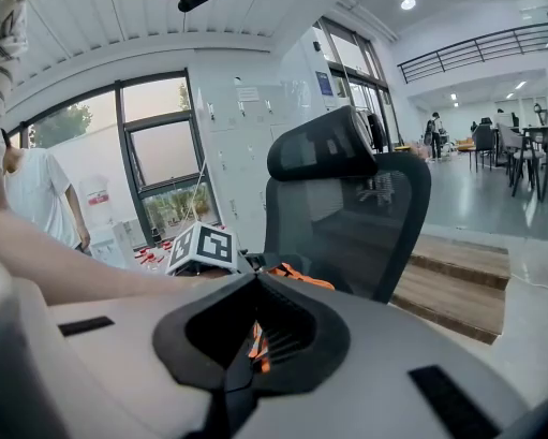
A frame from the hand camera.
Q: how far is pixel x=289, y=60 from pixel x=255, y=121 in real life
(in meters)
A: A straight line from pixel x=255, y=121 to pixel x=289, y=60 would be 1.6 m long.
Q: Find the distance between pixel x=316, y=78 and pixel x=326, y=157. (in meters)
A: Pixel x=316, y=78 and pixel x=326, y=157 sit about 2.8 m from each other.
Q: Would you say pixel x=326, y=157 sits under 0.2 m away from the camera? Answer yes or no.
A: No.
Q: Camera distance of pixel x=255, y=121? (in meters)
A: Looking through the camera, pixel x=255, y=121 is about 1.4 m away.
Q: Does the camera see pixel x=169, y=135 from a shorter distance than pixel x=366, y=115? Answer yes or no.
A: Yes.
Q: Which is farther from the spot the photo was taken from, pixel x=289, y=60 or pixel x=347, y=268?
A: Between pixel x=289, y=60 and pixel x=347, y=268, the more distant from the lens is pixel x=289, y=60.
Q: the depth at pixel x=316, y=78? (in meters)
A: In camera coordinates, pixel x=316, y=78 has a depth of 2.1 m.
Q: How far would I have to move to get from pixel x=366, y=115 to pixel x=169, y=135 in a straight line? (in meters)
A: In the real scene, pixel x=366, y=115 and pixel x=169, y=135 are separated by 3.3 m, point to point.
